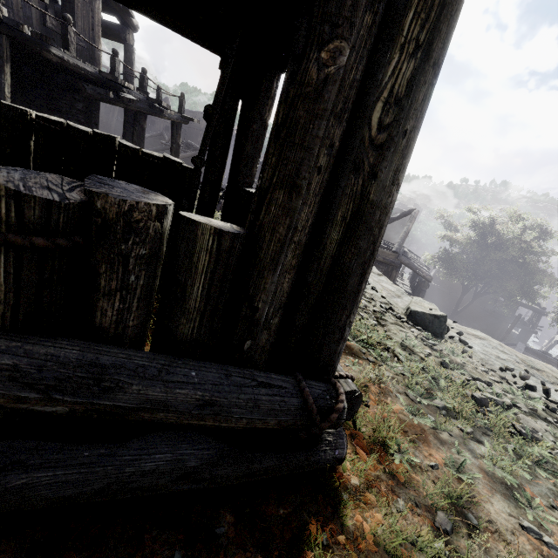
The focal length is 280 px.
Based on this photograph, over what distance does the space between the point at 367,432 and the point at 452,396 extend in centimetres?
123

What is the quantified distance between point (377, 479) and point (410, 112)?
1.93 m

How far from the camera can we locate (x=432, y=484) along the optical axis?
1.74 meters

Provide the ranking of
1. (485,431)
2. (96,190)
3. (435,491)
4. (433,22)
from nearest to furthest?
(96,190), (433,22), (435,491), (485,431)

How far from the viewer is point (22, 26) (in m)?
5.52

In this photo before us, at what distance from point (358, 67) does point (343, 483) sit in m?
1.97

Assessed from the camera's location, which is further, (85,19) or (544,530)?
(85,19)

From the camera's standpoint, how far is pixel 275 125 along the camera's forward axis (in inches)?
43.8

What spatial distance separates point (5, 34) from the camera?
5574 mm

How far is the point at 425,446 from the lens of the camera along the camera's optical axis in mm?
2018

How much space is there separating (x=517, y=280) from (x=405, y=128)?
31110 millimetres

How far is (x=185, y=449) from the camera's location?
3.68 feet

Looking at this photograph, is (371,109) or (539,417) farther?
(539,417)

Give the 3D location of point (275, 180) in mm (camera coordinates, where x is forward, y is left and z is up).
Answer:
(1115, 12, 392)

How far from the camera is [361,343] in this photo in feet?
10.6

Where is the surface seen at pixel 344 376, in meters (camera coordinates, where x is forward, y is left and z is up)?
(1.74, -0.41, -0.61)

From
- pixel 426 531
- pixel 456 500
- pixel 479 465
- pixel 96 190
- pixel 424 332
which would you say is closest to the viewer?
pixel 96 190

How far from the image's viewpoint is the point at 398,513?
141cm

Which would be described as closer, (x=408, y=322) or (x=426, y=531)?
(x=426, y=531)

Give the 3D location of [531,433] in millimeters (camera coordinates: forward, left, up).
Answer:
(2578, -2332, -1430)

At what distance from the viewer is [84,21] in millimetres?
9109

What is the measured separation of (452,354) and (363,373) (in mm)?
1973

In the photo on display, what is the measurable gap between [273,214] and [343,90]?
51 centimetres
